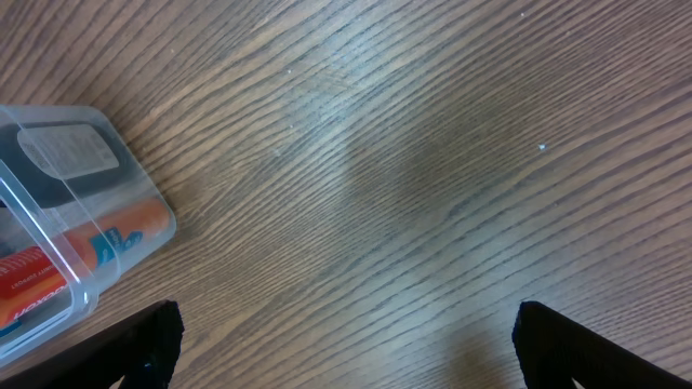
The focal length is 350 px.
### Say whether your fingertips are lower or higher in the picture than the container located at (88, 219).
In the picture, the fingertips appear lower than the container located at (88, 219).

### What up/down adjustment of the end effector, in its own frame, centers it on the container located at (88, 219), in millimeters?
For the arm to point straight at the container located at (88, 219), its up/down shift in gripper coordinates is 27 millimeters down.

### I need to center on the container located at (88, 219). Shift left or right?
Looks like left.

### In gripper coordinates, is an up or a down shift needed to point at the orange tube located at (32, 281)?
In the gripper frame, pointing straight at the orange tube located at (32, 281) requires the gripper to move down.

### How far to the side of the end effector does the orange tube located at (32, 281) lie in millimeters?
About 154 millimeters to the left.

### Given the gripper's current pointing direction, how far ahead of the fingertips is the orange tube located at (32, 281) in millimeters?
The orange tube located at (32, 281) is 66 millimeters ahead.

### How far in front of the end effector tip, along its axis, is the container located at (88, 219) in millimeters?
104 millimeters more.

